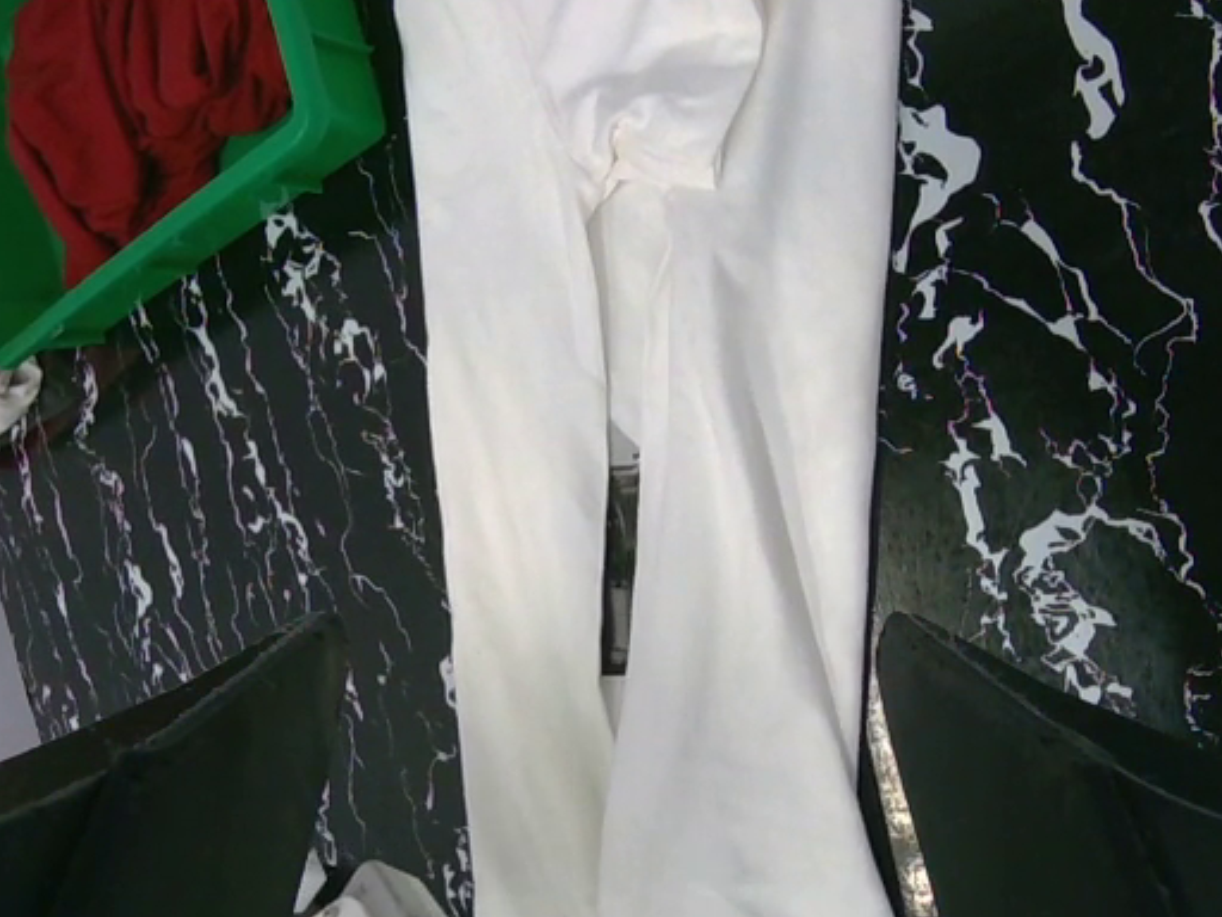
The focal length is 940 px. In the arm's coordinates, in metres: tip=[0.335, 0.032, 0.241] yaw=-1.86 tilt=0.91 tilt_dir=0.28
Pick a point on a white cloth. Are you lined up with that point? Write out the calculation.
White cloth: at (655, 106)
Spot straight below the gripper: (975, 485)
Offset right in the image ≈ -0.130 m
Offset up in the image ≈ 0.148 m
Image right, in the arm's axes = (cos(yaw), sin(yaw)) = (cos(-1.86), sin(-1.86)) = (-0.285, -0.958)
Image up, in the arm's axes = (-sin(yaw), cos(yaw)) = (0.958, -0.285)
Move = offset right × image right + offset up × image up = -0.130 × (-0.285, -0.958) + 0.148 × (0.958, -0.285) = (0.179, 0.082) m
New position = tip + move = (0.335, 0.032) + (0.179, 0.082) = (0.514, 0.114) m
Length of the move = √(0.179² + 0.082²) = 0.197 m
Lined up (within 0.02 m)? 0.197 ≥ 0.02, so no
